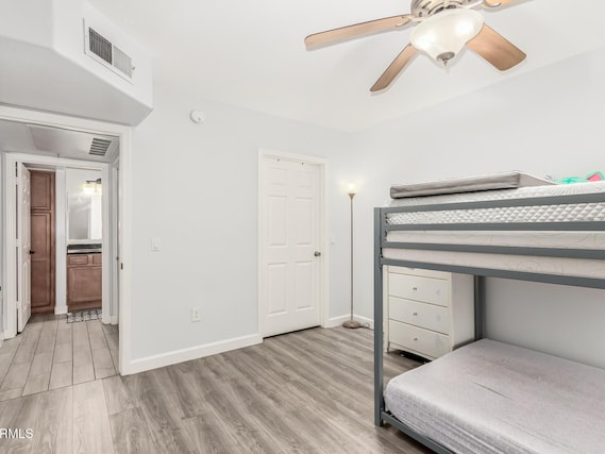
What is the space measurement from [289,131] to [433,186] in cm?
226

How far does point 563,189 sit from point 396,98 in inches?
83.1

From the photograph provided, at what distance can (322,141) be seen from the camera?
3977 millimetres

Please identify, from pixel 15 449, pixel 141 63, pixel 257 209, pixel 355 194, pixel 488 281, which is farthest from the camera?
pixel 355 194

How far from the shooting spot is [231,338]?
10.6 feet

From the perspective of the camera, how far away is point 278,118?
360 centimetres

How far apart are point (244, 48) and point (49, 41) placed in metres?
1.15

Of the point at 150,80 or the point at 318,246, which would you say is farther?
the point at 318,246

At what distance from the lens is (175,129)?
115 inches

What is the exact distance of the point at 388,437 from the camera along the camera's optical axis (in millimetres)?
1881

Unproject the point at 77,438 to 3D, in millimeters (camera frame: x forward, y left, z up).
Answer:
(1855, 1334, -1251)

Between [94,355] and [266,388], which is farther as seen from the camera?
[94,355]

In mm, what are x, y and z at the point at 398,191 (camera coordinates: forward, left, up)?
(1989, -597, 220)

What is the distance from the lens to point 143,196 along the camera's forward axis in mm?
2758

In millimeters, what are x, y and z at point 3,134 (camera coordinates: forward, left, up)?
(3108, 2974, 921)

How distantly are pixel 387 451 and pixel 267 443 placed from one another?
0.68 meters

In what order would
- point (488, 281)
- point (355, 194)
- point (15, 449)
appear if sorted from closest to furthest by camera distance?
1. point (15, 449)
2. point (488, 281)
3. point (355, 194)

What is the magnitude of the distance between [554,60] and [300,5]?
2.02 meters

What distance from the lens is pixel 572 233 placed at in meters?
1.30

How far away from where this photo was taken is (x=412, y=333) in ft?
9.75

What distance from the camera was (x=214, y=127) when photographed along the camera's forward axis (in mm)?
3141

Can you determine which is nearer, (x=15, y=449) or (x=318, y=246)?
(x=15, y=449)

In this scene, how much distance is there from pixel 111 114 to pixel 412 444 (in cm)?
304
